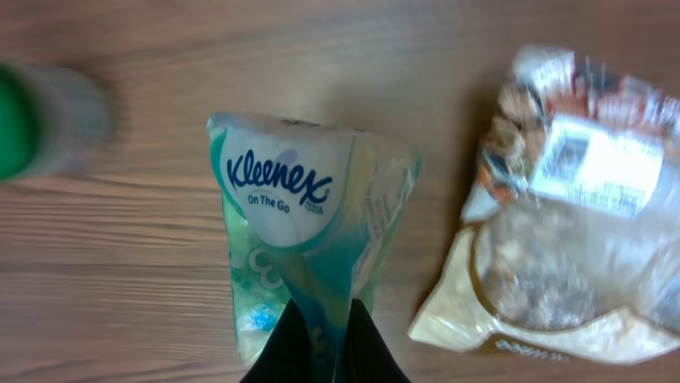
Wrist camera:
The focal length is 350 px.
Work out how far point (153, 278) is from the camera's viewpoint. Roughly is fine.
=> 279 mm
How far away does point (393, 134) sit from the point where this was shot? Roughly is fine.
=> 245 mm
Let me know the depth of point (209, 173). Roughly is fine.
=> 257 mm
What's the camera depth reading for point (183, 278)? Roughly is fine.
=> 278 mm
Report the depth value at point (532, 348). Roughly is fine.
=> 222 mm
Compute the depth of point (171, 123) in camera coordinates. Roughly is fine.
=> 249 mm
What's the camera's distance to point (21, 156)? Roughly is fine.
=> 176 mm
